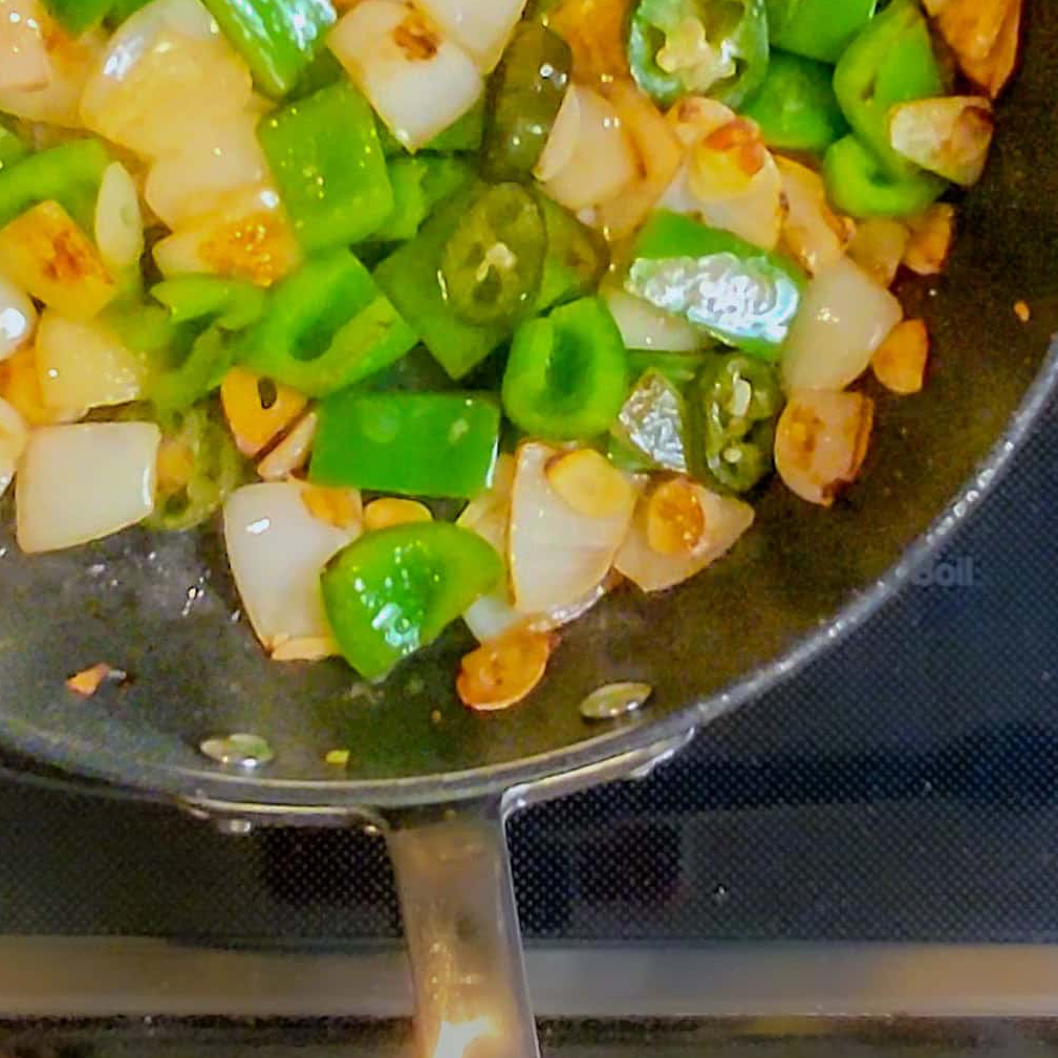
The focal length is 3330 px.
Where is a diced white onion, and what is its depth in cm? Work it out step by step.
Position in the image: (286, 562)
Edges: (282, 482), (288, 656)
Span in the image = √((288 - 282)² + (656 - 482)²) = 174 px
True span ≈ 3.1 cm
Depth = focal length × true span / span in the image = 3330 × 3.1 / 174 = 59.3 cm
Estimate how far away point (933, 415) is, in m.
0.60
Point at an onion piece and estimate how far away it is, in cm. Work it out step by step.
Position in the image: (563, 530)
Edges: (547, 623), (577, 449)
Span in the image = √((577 - 547)² + (623 - 449)²) = 177 px
True span ≈ 3.2 cm
Depth = focal length × true span / span in the image = 3330 × 3.2 / 177 = 60.2 cm
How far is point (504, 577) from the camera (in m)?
0.60
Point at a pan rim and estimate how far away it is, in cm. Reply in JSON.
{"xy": [966, 494], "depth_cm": 55.5}
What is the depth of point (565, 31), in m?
0.61
